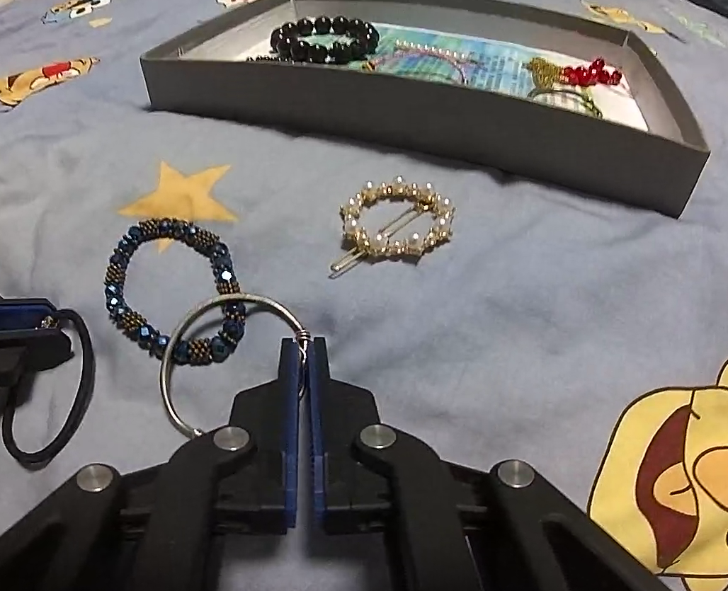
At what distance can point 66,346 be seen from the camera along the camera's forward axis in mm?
129

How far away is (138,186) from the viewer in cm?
17.1

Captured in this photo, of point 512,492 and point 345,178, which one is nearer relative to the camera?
point 512,492

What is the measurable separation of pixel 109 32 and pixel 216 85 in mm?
277

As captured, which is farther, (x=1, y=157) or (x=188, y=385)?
(x=1, y=157)

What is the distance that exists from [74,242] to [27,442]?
0.297 feet

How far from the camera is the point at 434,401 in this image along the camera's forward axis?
11.6cm

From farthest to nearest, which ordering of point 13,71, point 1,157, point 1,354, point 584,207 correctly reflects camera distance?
point 13,71 > point 1,157 > point 584,207 > point 1,354

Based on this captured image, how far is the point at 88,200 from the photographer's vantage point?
6.63 inches

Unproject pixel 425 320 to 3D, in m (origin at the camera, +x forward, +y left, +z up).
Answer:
(0.129, -0.018, -0.008)

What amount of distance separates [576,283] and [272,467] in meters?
0.108

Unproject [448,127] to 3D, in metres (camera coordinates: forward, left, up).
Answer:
(0.168, -0.036, 0.068)

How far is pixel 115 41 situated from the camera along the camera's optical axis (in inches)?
12.22

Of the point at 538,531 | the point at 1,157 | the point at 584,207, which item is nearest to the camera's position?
the point at 538,531

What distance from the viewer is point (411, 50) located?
27.0cm

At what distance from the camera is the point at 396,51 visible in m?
0.270

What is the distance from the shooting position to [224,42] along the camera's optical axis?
0.262 meters

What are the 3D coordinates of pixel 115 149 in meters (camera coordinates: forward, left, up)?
(0.186, 0.125, 0.073)

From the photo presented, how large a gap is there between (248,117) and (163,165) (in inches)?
2.00

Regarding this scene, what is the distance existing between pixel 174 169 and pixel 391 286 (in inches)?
4.49

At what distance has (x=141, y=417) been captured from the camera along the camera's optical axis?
0.120 m

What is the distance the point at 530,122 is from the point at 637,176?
2.06 inches

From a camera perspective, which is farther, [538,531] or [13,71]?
[13,71]
